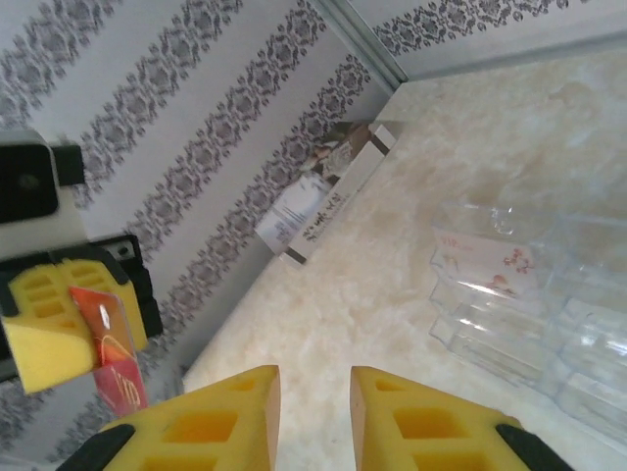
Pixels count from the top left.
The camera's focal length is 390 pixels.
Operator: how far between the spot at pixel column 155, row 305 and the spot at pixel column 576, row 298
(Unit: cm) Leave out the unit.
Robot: 31.2
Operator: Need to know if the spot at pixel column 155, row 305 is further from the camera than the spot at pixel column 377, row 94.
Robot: No.
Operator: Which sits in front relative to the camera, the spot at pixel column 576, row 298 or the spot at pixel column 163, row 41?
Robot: spot at pixel column 576, row 298
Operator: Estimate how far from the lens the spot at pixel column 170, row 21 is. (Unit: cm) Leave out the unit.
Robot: 62.0
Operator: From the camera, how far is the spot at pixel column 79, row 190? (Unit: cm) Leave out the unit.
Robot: 62.9
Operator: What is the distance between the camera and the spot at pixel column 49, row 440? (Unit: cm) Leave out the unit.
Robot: 69.9
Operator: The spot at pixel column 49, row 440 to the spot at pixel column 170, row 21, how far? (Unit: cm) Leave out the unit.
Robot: 76.8
